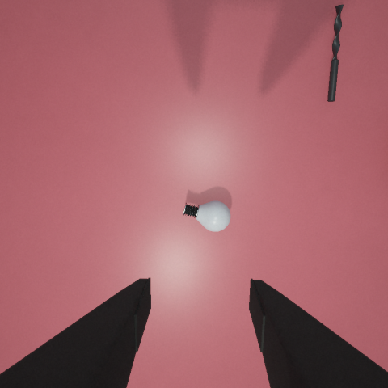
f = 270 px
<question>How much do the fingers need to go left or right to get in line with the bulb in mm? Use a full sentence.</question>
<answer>The lateral shift required before the jaws line up with the bulb is 8 mm right.</answer>
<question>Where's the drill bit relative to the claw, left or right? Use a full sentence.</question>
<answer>To reach the drill bit, the hand has to go right.</answer>
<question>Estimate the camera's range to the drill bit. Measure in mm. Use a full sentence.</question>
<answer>The distance from the camera to the drill bit is 255 mm.</answer>
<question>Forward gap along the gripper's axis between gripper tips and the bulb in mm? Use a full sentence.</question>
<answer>The gripper's remaining advance to be level with the bulb is 134 mm.</answer>
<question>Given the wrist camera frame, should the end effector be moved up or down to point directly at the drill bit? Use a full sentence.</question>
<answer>Judging by the wrist camera, the tool tip reaches alignment with the drill bit by moving up.</answer>
